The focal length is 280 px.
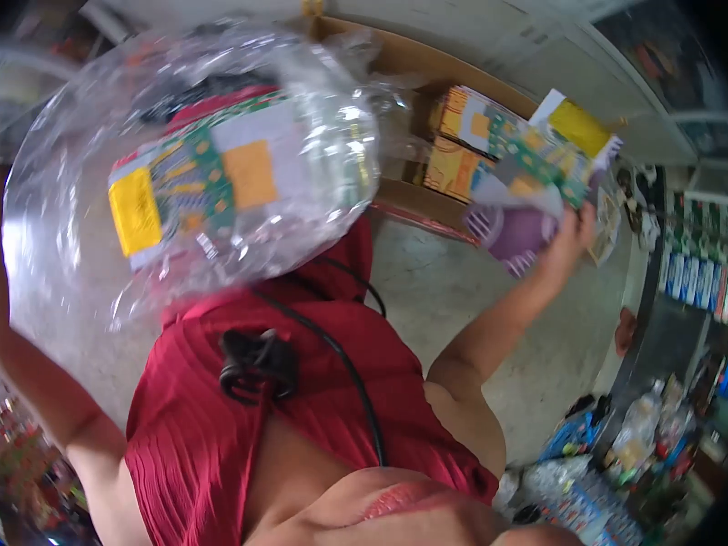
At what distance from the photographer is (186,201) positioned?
0.254 m

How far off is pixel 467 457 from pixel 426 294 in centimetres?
75.1

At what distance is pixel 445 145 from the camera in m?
0.685

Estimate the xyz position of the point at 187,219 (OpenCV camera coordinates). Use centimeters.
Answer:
(-19.1, -6.0, 25.8)

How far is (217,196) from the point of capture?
25.8 cm

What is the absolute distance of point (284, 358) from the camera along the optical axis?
166mm

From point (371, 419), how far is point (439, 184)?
669mm

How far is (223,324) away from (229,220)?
4.77 inches

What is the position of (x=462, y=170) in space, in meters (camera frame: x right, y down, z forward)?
(0.275, -0.285, 0.712)

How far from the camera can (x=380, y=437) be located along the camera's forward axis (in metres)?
0.152

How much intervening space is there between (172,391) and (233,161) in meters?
0.222

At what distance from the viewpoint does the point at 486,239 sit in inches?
15.79

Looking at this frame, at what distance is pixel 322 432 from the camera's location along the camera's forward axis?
0.152 meters

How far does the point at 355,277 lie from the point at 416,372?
271 millimetres

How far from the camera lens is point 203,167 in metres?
0.246

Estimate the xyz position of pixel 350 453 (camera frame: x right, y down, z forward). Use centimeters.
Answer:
(-0.7, 10.9, 14.4)

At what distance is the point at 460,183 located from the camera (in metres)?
0.722
